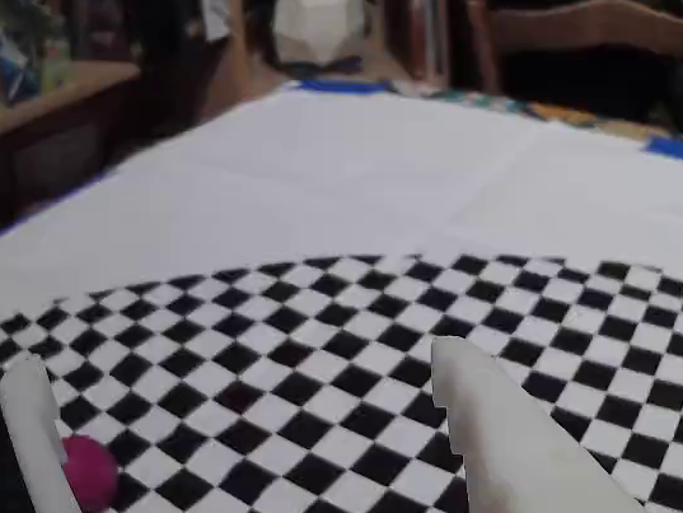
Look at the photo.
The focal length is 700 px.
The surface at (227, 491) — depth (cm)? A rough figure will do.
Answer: 27 cm.
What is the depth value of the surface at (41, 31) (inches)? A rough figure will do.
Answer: 36 in.
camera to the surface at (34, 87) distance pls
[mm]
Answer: 941 mm.
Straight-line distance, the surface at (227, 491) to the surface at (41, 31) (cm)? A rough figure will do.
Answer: 88 cm.
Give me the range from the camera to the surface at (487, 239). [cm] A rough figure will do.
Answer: 44 cm.
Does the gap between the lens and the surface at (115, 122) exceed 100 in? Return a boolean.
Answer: False
